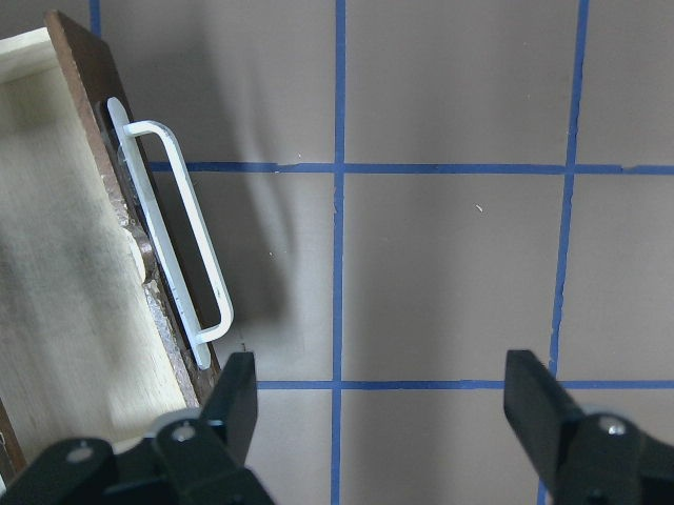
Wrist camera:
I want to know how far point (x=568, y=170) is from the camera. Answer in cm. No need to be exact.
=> 51
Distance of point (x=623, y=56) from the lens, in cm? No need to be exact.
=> 49
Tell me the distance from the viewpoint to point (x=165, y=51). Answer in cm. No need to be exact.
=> 48
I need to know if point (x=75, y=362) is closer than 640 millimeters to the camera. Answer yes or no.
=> Yes.
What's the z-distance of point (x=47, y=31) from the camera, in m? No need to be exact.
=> 0.32
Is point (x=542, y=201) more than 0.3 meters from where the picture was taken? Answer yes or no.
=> Yes.
